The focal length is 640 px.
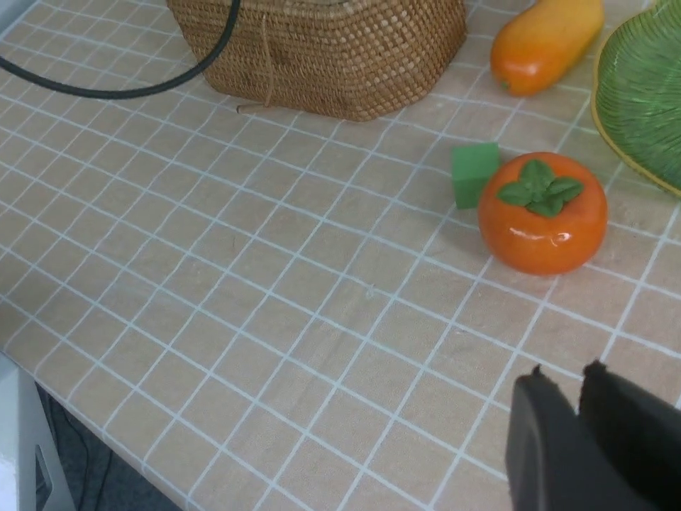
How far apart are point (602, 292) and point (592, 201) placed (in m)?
0.06

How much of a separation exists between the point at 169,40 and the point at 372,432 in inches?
22.62

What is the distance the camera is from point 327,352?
1.570 ft

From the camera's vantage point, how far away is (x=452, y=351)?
453 mm

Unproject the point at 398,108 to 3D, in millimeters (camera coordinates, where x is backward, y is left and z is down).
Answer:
(-602, -53, -137)

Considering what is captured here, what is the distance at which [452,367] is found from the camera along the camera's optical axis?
44.6cm

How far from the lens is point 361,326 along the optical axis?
19.07 inches

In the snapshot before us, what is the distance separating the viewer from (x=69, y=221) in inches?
25.38

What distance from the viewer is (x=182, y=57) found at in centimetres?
76.2

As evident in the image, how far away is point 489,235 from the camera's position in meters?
0.45

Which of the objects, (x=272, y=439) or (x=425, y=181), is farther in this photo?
(x=425, y=181)

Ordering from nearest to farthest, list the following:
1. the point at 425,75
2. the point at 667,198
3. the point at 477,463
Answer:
the point at 477,463, the point at 667,198, the point at 425,75

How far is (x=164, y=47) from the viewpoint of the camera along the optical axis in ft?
2.58

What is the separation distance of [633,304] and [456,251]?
0.13 metres

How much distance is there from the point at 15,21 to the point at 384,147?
0.68 metres

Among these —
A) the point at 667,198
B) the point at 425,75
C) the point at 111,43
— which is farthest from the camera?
the point at 111,43

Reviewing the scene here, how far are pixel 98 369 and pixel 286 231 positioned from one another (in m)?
0.20

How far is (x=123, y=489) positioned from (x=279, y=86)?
40.65 inches

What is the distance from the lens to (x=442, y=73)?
61.2 centimetres

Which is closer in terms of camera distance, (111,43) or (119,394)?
(119,394)

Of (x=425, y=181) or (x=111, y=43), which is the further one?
(x=111, y=43)

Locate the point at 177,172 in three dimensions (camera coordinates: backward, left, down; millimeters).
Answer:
(-644, 164, -84)

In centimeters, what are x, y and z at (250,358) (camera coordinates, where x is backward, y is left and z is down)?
(-49.4, 6.9, 7.9)
